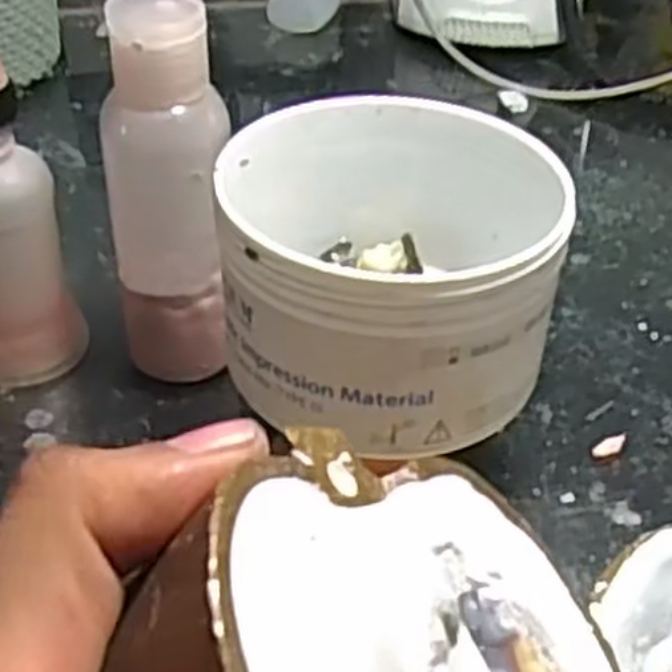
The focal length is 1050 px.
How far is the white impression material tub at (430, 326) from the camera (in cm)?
28.9
